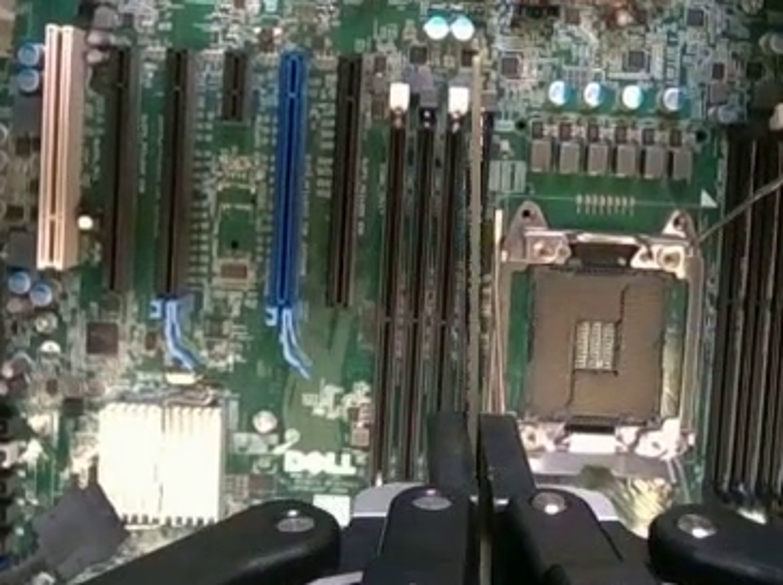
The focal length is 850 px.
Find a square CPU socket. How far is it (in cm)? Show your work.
Location: (597, 322)
Opposite edges: (591, 417), (601, 272)
Apparent span = sqrt((601 - 591)^2 + (417 - 272)^2) = 145 px
Physical span ≈ 5.4 cm
Depth = focal length * physical span / apparent span = 850 * 5.4 / 145 = 31.7 cm
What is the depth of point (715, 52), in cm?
30.8
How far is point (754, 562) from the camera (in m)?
0.094
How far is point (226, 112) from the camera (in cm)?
29.9
